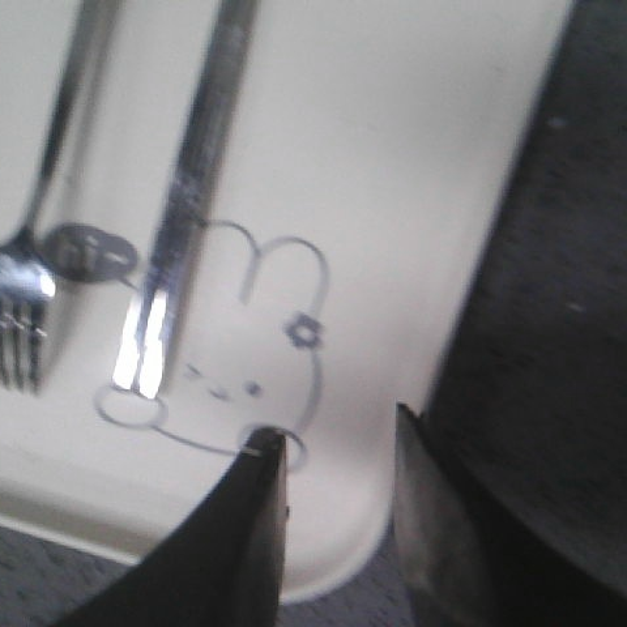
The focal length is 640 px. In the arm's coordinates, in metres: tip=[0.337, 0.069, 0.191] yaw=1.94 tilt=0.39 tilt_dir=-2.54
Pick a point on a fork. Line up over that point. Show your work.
Fork: at (12, 280)
Spot straight below the gripper: (370, 408)
Offset right in the picture ≈ -0.108 m
Offset up in the picture ≈ 0.042 m
Picture right, in the arm's axes = (cos(yaw), sin(yaw)) = (cos(1.94), sin(1.94)) = (-0.361, 0.933)
Picture up, in the arm's axes = (-sin(yaw), cos(yaw)) = (-0.933, -0.361)
Move = offset right · picture right + offset up · picture up = -0.108 · (-0.361, 0.933) + 0.042 · (-0.933, -0.361) = (0.000, -0.116) m
Goal = tip + move = (0.337, 0.069) + (0.000, -0.116) = (0.337, -0.047) m
Length of the move = √(0.000² + (-0.116)²) = 0.116 m
Already lined up (within 0.02 m)? 0.116 ≥ 0.02, so no
